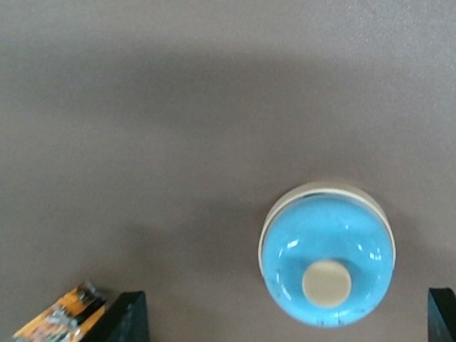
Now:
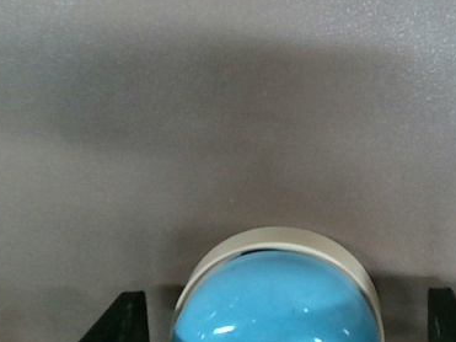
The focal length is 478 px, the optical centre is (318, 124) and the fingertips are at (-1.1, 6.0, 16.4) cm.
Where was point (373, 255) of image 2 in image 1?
[387, 199]
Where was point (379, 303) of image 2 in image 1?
[392, 229]
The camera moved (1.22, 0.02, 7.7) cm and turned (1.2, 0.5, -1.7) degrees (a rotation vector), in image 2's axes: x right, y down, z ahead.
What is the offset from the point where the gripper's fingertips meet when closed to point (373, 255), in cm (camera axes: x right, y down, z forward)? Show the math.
Same point in image 1: (387, 199)
Lens distortion: small
With the camera's turn undone = (387, 199) rotated by (-1.2, -0.5, 1.7) degrees = (381, 211)
Parallax in y = 211 − 255 = -44 px
Pixels from centre = 211 − 124 = 87 px
Depth = (focal length × move down − pixels from centre × move ahead) / parallax = (478 × 0.02 − 87 × 7.7) / (-44) = (9.56 − 669.9) / (-44) = -660.34 / (-44) = 15.0 cm
Right of the camera = (x − centre x) × depth / focal length = (373 − 318) × 15.0 / 478 = 1.7 cm
Down from the camera = (y − centre y) × depth / focal length = (255 − 124) × 15.0 / 478 = 4.1 cm
Offset = (right, down, depth) − fingertips = (1.7, 4.1, 15.0) − (-1.1, 6.0, 16.4) = (2.8, -1.9, -1.4) cm
Between the fingers? no
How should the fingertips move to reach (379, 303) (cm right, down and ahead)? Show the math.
Same point in image 1: (392, 229)
Lens distortion: small
With the camera's turn undone = (392, 229) rotated by (-1.2, -0.5, 1.7) degrees = (385, 242)
Parallax in y = 242 − 303 = -61 px
Pixels from centre = 242 − 124 = 118 px
Depth = (focal length × move down − pixels from centre × move ahead) / parallax = (478 × 0.02 − 118 × 7.7) / (-61) = (9.56 − 908.6) / (-61) = -899.04 / (-61) = 14.7 cm
Right of the camera = (x − centre x) × depth / focal length = (379 − 318) × 14.7 / 478 = 1.9 cm
Down from the camera = (y − centre y) × depth / focal length = (303 − 124) × 14.7 / 478 = 5.5 cm
Offset = (right, down, depth) − fingertips = (1.9, 5.5, 14.7) − (-1.1, 6.0, 16.4) = (3.0, -0.5, -1.7) cm
Between the fingers? maybe
